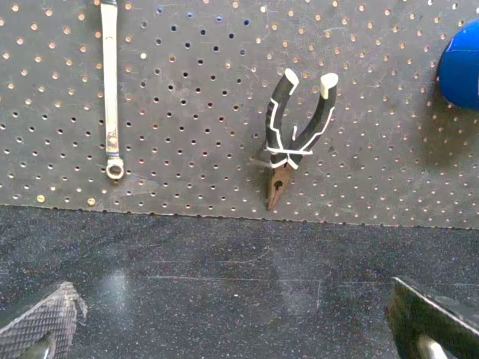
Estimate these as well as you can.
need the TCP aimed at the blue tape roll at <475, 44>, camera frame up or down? Up from the camera's view.
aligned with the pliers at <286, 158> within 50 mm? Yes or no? No
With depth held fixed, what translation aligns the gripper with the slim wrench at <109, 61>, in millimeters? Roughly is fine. Move 116 mm to the left and 41 mm up to align with the slim wrench at <109, 61>.
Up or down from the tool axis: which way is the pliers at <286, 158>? To aim directly at the pliers at <286, 158>, the end effector must shift, in its own frame, down.
